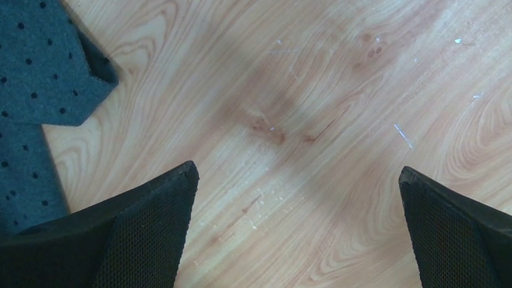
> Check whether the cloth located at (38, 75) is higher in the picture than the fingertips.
yes
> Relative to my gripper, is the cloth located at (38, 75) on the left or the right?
left
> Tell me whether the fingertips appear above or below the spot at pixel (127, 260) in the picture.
above
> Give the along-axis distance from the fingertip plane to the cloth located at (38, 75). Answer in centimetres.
8.2 centimetres
